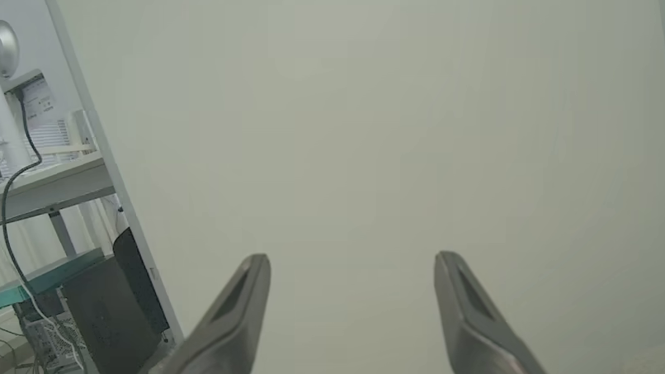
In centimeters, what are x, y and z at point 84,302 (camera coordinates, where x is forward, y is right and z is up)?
(144.6, -88.1, -41.0)

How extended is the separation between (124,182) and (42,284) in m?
0.668

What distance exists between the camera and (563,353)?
28.03 inches

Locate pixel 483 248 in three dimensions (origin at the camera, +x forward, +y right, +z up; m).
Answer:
(0.707, 0.262, -0.109)

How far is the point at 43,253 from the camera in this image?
2.144 m

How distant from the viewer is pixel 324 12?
0.678m

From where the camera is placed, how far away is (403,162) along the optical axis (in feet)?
2.318

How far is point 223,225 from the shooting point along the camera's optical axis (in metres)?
0.810

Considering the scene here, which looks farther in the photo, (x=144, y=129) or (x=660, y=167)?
(x=144, y=129)

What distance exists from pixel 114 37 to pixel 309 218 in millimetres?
499

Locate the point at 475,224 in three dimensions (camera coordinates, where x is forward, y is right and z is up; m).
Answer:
(0.701, 0.246, -0.065)

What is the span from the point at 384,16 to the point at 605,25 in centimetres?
33.3

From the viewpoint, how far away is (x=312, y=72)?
705 mm

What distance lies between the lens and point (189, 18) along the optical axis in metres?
0.731

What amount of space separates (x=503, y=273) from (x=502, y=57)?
0.365 meters

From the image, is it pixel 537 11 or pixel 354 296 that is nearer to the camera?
pixel 537 11

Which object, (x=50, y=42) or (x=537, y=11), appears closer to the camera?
(x=537, y=11)

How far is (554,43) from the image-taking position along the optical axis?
61.8cm

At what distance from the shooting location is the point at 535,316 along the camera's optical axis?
0.710 metres

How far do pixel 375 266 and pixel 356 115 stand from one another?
11.01 inches

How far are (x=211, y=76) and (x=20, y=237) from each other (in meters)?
1.884
